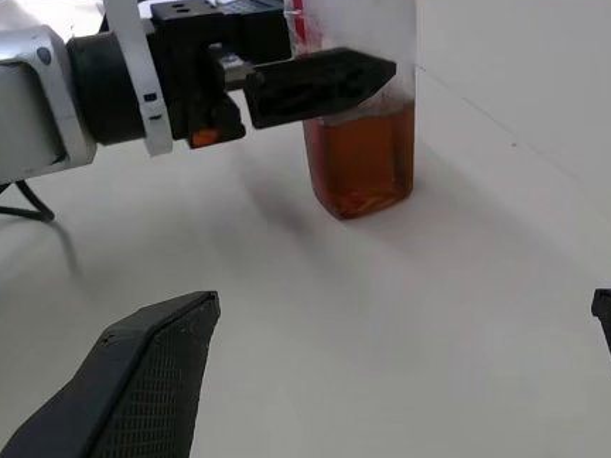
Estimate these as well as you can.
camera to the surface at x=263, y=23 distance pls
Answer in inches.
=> I'd estimate 10.5 inches.
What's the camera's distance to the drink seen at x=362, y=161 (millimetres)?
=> Somewhere near 294 millimetres.
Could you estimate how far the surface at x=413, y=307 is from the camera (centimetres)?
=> Around 26.0 centimetres.
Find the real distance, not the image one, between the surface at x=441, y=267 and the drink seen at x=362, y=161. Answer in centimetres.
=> My estimate is 6.9 centimetres.
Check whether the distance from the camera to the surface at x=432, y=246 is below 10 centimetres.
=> No
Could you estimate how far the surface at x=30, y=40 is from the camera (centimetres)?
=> About 24.1 centimetres.
